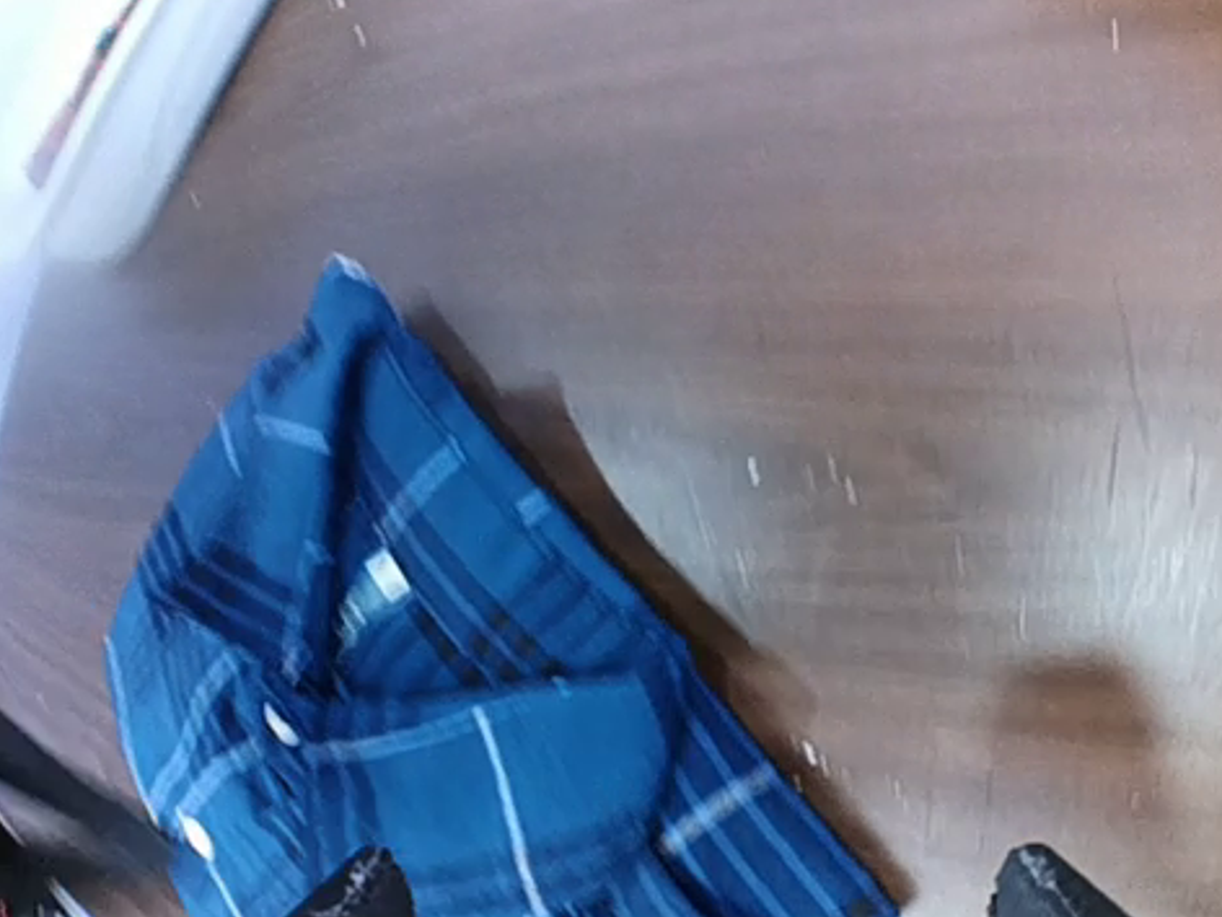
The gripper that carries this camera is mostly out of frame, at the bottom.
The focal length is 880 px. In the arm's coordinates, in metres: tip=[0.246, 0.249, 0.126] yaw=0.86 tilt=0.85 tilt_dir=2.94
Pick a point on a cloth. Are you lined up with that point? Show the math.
Cloth: pixel (374, 648)
Spot straight below the gripper: (942, 798)
Error right in the image ≈ -0.142 m
Error up in the image ≈ 0.039 m
Image right, in the arm's axes = (cos(yaw), sin(yaw)) = (cos(0.86), sin(0.86)) = (0.652, 0.758)
Image up, in the arm's axes = (-sin(yaw), cos(yaw)) = (-0.758, 0.652)
Move = error right × image right + error up × image up = -0.142 × (0.652, 0.758) + 0.039 × (-0.758, 0.652) = (-0.122, -0.082) m
Target = tip + move = (0.246, 0.249) + (-0.122, -0.082) = (0.124, 0.167) m
Distance to move = √((-0.122)² + (-0.082)²) = 0.147 m
Lined up (within 0.02 m)? 0.147 ≥ 0.02, so no
